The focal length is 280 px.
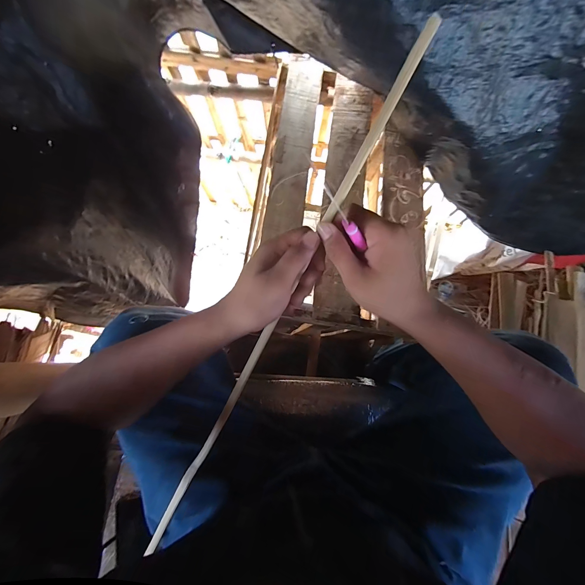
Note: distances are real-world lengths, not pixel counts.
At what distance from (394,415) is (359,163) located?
41.5 centimetres

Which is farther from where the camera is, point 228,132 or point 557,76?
point 228,132

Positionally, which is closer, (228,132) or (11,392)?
(11,392)

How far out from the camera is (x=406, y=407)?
1.557 feet

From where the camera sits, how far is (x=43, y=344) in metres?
0.581

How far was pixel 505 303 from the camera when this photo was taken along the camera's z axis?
669mm

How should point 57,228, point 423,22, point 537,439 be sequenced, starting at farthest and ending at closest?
point 57,228
point 423,22
point 537,439

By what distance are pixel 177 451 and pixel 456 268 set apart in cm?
101.1

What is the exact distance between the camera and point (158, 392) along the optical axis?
1.053ft

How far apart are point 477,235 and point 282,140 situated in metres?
0.707

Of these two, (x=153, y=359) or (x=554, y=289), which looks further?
(x=554, y=289)

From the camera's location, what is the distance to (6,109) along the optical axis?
22.57 inches

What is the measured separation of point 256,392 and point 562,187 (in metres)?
0.775

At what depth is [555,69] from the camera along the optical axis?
0.418 meters

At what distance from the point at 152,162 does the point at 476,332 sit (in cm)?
88.4

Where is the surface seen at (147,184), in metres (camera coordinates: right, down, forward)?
(-0.421, -0.313, 0.810)

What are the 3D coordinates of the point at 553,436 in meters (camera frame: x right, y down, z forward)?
(0.238, 0.131, 0.261)

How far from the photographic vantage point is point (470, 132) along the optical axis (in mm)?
444

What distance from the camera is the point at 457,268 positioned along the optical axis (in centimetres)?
100.0

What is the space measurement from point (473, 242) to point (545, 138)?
449 millimetres

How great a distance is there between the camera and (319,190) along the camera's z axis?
0.586m

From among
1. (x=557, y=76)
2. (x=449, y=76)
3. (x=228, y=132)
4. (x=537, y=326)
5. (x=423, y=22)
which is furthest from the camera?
(x=228, y=132)

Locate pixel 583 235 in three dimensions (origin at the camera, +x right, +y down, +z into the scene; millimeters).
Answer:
(694, -137, 681)
